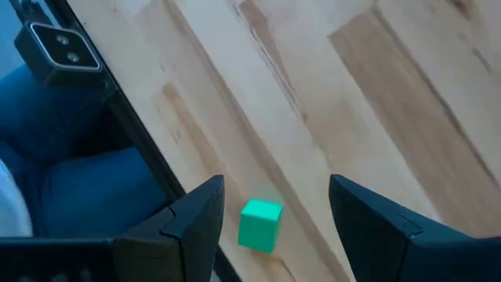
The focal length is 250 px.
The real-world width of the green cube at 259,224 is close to 3.2 cm.
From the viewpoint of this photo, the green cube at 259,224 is 20.1 cm away.
